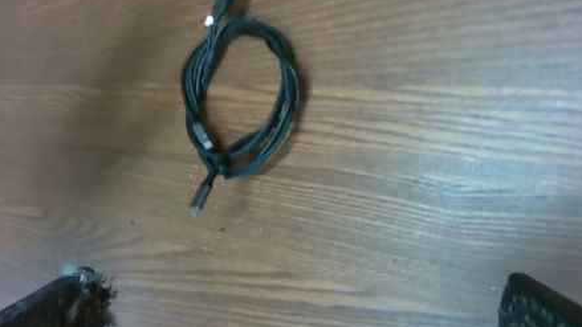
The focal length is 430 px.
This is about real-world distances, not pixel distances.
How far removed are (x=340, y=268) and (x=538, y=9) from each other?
0.803 feet

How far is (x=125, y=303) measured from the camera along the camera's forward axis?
0.480 meters

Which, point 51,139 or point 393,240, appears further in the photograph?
point 51,139

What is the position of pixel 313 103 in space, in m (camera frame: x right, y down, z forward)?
(0.020, -0.053, 0.376)

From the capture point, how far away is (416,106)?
1.081ft

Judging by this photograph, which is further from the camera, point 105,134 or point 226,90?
point 105,134

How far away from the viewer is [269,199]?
393 millimetres

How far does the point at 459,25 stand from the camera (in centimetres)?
31.5

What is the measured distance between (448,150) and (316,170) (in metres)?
0.112

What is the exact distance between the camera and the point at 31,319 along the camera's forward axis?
2.91 inches

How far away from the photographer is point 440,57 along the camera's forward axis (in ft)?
1.055

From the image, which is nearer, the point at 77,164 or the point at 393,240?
the point at 393,240

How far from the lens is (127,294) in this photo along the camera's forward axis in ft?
1.570

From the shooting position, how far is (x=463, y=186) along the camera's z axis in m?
0.310

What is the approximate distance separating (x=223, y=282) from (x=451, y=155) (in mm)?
238

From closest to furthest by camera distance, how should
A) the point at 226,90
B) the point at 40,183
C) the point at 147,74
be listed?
the point at 226,90 < the point at 147,74 < the point at 40,183

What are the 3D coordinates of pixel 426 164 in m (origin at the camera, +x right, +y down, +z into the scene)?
(0.103, 0.001, 0.324)

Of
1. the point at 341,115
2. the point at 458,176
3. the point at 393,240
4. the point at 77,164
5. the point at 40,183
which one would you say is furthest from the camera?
the point at 40,183

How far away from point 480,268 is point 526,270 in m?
0.029

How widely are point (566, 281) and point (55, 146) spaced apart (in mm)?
571

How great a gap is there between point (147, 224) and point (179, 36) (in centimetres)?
20.5

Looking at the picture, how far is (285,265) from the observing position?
1.252 feet

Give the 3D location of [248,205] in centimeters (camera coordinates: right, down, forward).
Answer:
(-3.9, 3.9, 40.5)
